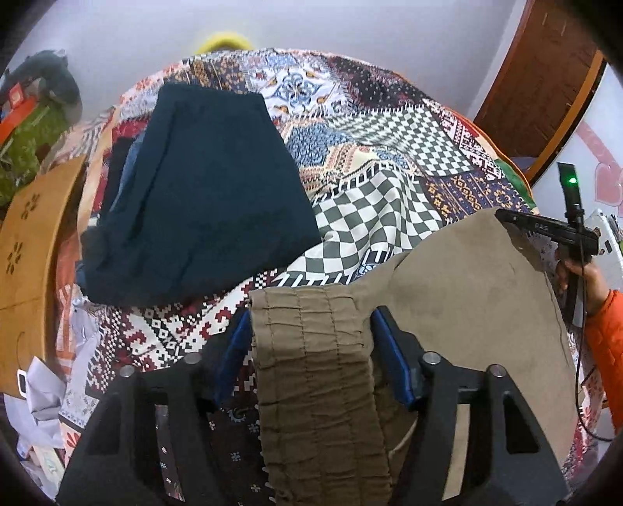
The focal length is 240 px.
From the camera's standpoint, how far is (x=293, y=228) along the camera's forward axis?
218mm

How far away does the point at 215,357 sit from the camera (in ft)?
0.25

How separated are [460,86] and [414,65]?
59.4 centimetres

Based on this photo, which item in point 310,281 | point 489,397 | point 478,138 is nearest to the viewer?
point 489,397

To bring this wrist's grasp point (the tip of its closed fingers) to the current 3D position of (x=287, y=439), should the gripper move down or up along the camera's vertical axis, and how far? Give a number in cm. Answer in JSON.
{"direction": "down", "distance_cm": 3.8}

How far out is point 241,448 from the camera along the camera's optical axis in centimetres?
9.5

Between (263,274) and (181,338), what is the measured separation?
0.11m

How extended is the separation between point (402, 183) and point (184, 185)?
0.23 metres

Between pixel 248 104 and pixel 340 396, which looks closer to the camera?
pixel 340 396

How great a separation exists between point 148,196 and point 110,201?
8.4 centimetres

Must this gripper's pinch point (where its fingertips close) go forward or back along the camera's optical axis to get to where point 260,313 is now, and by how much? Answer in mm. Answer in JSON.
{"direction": "back", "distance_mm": 34}

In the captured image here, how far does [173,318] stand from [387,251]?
222mm

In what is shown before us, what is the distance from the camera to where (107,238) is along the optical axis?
168mm

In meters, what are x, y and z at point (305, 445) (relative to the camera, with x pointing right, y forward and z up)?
(-0.003, 0.070, -0.076)

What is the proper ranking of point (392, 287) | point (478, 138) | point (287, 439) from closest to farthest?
point (287, 439), point (392, 287), point (478, 138)

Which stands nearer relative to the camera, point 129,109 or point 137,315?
point 137,315

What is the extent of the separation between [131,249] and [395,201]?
24.7cm

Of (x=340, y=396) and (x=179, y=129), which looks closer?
(x=340, y=396)

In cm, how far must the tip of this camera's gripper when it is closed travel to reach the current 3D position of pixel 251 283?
9.2

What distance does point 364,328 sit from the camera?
0.340 feet

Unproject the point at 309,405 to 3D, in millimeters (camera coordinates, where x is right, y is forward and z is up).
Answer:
(-1, 80, -61)

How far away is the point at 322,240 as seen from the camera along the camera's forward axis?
0.21 meters

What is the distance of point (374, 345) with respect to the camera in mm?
99

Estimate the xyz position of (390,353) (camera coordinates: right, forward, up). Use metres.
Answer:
(0.030, 0.083, -0.040)

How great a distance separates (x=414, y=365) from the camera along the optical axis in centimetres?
7.1

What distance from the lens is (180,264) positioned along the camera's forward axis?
199 millimetres

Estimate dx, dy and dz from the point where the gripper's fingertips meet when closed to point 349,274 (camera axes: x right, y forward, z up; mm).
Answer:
(28, 47, 17)
